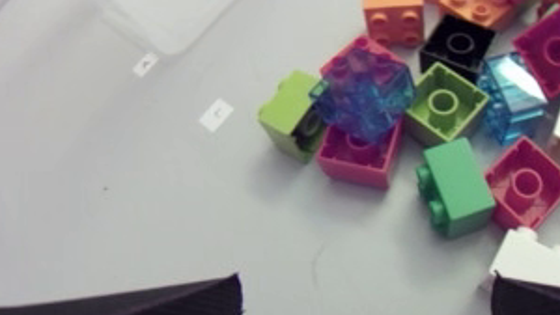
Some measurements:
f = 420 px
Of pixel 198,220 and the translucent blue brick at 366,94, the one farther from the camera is pixel 198,220.
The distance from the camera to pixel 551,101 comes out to 17.0 cm.
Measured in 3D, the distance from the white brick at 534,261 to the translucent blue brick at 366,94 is 9.3 cm.
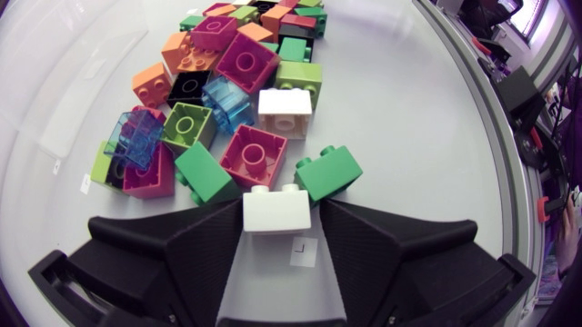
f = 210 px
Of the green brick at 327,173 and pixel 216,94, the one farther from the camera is pixel 216,94.
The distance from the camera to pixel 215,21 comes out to 16.0 cm.
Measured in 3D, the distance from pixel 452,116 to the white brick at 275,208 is 20.7 cm.
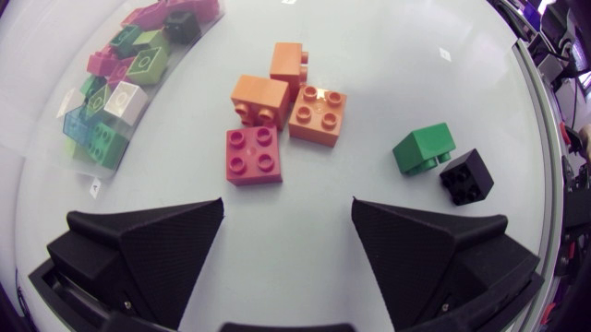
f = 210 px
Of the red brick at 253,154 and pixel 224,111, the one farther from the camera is pixel 224,111.
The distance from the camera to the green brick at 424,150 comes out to 10.2 cm.
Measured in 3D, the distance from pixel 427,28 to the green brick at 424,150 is 20.3 cm.
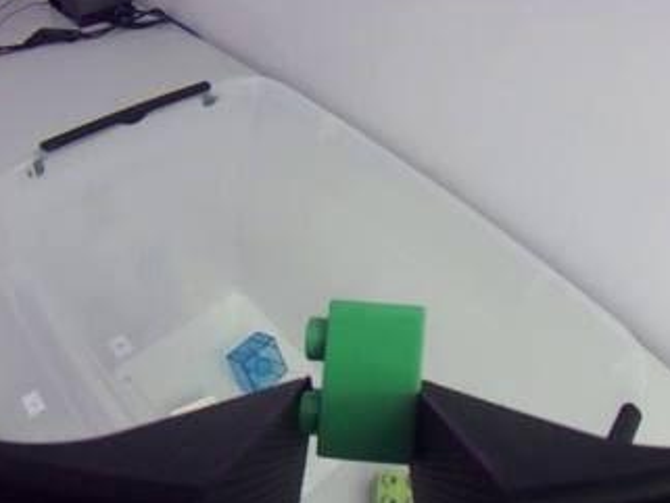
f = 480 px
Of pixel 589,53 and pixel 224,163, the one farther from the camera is pixel 589,53.
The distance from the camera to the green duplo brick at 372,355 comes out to 9.2 cm.
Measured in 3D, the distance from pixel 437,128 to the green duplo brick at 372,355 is 47.2 cm.
